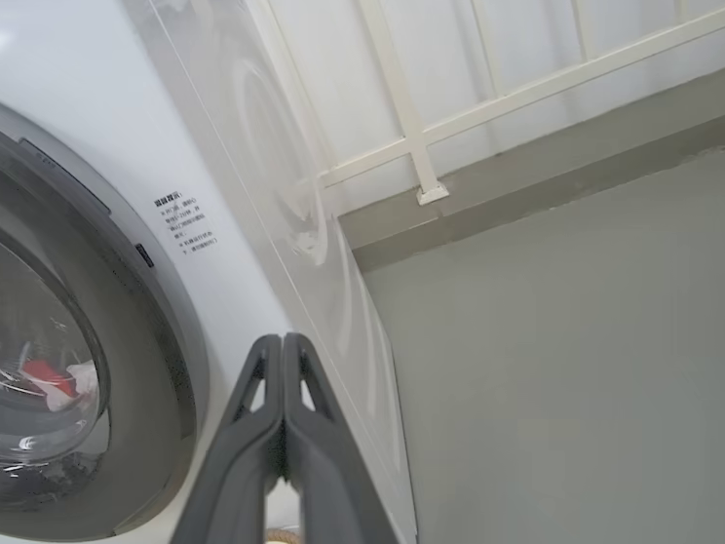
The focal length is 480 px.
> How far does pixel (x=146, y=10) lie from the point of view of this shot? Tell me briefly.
Pixel (x=146, y=10) appears at a camera distance of 11.9 in.
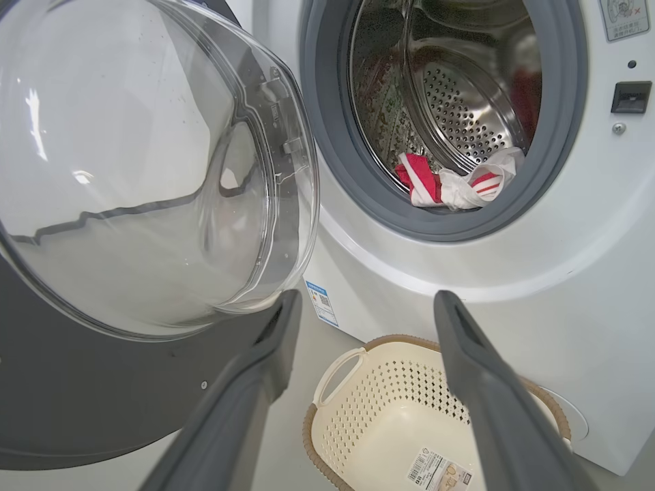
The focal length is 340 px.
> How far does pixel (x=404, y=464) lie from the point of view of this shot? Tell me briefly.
Pixel (x=404, y=464) appears at a camera distance of 18.5 in.
